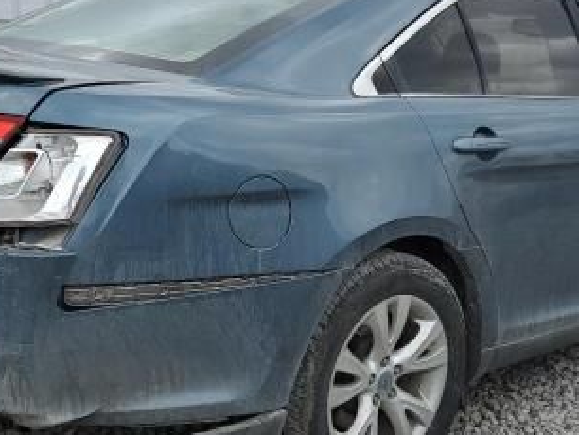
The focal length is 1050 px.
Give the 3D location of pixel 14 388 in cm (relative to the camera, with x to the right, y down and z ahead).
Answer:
(-59, 37, 228)

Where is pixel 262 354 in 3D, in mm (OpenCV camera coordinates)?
(-67, 334, 2566)

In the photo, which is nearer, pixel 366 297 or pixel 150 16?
pixel 366 297

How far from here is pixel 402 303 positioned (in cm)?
292

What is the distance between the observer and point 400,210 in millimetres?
2846

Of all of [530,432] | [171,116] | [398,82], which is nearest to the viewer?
[171,116]

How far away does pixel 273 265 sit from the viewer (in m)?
2.56

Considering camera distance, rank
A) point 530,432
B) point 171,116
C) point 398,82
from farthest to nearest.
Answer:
point 530,432 > point 398,82 > point 171,116

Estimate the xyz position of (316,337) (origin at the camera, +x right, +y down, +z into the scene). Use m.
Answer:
(0.07, 0.31, 2.69)

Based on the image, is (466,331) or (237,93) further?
(466,331)

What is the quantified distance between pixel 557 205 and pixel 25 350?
1878mm

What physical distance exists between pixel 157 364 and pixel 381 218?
2.43 ft

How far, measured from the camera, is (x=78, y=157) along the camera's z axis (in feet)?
7.63

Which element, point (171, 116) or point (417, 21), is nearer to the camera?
point (171, 116)

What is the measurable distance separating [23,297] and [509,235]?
1.60 metres

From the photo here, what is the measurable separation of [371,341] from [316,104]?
0.67m

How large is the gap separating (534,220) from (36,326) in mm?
1715

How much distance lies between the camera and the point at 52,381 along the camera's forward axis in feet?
7.49

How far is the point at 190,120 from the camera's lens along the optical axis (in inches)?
96.6

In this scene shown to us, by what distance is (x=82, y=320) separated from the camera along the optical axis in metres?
2.29

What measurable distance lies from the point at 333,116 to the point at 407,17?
0.54m

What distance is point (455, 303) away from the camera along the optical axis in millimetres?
3064

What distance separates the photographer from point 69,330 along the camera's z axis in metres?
2.28
